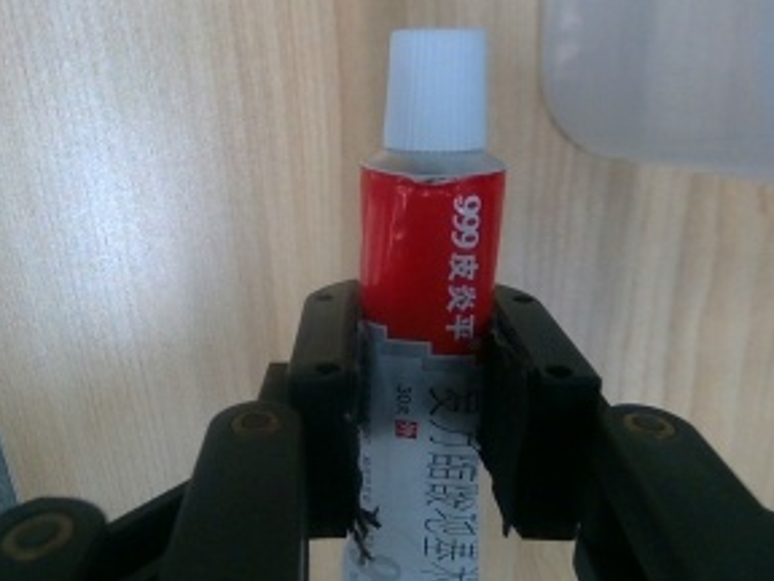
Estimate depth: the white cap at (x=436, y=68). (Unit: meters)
0.082 m
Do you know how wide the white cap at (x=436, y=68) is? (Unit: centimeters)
1.4 cm
